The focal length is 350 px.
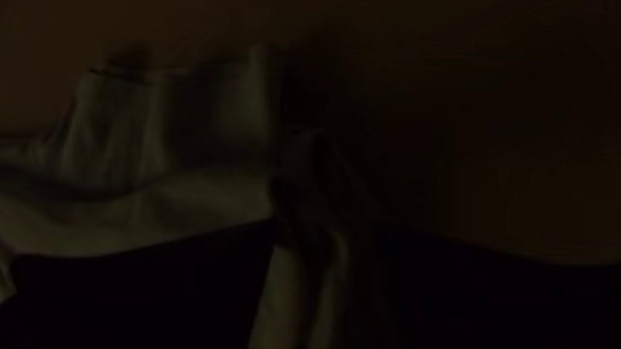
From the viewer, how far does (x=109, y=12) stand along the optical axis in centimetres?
19.8

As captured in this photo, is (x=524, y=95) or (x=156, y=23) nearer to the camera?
(x=524, y=95)

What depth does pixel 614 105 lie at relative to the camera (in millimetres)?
136

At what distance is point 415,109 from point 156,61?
0.152 metres

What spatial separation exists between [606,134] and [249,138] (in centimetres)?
18.7

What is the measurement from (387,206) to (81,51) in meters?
0.234

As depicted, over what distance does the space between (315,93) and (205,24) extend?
0.265ft

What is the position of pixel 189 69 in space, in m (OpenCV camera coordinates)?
(-0.062, -0.052, 0.163)

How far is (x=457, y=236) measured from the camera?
153 mm

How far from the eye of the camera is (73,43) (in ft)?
0.671

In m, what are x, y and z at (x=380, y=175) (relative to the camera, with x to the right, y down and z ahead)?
(0.033, 0.000, 0.161)

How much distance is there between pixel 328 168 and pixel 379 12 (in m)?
0.095

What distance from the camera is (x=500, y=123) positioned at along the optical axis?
0.150 meters

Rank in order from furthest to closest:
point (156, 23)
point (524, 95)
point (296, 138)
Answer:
point (156, 23)
point (524, 95)
point (296, 138)

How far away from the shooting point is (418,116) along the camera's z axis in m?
0.158

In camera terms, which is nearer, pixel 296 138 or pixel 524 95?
pixel 296 138

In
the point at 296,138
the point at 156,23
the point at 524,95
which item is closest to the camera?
the point at 296,138

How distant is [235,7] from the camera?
0.583 ft

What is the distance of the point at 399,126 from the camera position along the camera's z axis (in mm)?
160

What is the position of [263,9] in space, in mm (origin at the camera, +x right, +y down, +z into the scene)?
(-27, -91, 174)

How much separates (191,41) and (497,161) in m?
0.179

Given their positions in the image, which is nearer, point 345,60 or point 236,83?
point 236,83

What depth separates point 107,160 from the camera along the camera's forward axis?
149 millimetres
